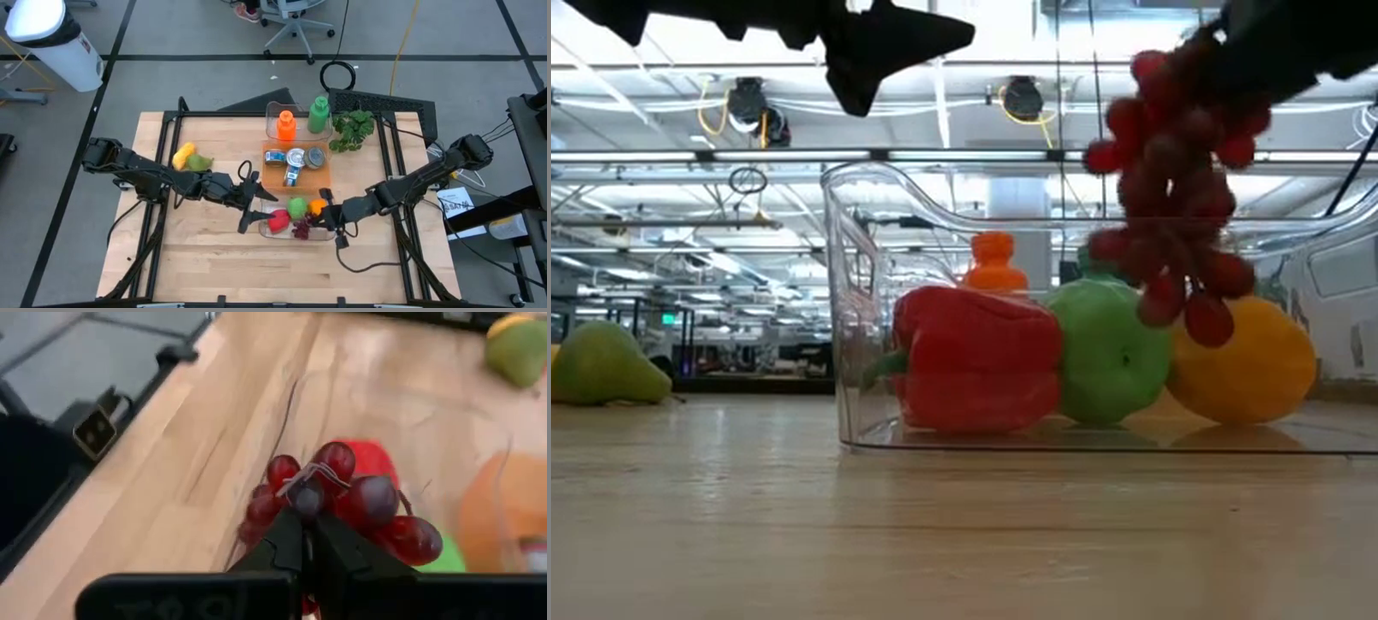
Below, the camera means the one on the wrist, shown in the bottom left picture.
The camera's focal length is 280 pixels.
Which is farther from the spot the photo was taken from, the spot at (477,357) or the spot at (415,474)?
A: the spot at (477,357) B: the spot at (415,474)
A: the spot at (477,357)
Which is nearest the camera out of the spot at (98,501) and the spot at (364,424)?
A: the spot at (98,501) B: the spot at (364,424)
A: the spot at (98,501)
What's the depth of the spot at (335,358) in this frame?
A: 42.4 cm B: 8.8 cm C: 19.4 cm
A: 42.4 cm
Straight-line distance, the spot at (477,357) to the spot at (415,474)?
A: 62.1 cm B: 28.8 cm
B: 28.8 cm
